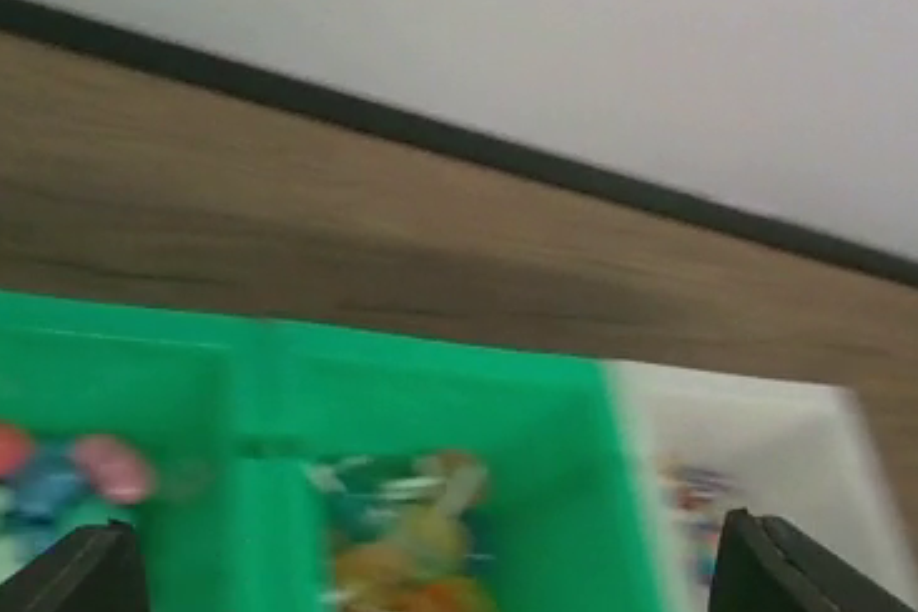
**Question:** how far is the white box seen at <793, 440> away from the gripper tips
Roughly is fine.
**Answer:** Roughly 32 centimetres.

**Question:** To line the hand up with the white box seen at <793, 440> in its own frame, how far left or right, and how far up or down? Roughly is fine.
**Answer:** 14 centimetres to the right, then 16 centimetres down.

